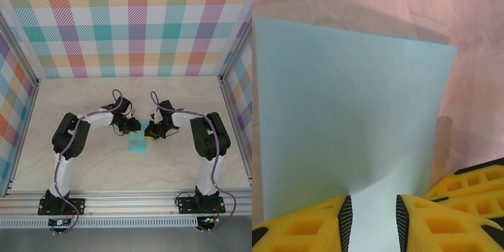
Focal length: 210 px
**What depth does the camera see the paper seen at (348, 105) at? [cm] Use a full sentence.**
The distance from the camera to the paper seen at (348, 105) is 8.0 centimetres.

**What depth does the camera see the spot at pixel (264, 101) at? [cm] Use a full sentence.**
The distance from the camera to the spot at pixel (264, 101) is 6.1 centimetres.

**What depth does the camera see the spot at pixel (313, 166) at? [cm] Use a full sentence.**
The distance from the camera to the spot at pixel (313, 166) is 7.7 centimetres.

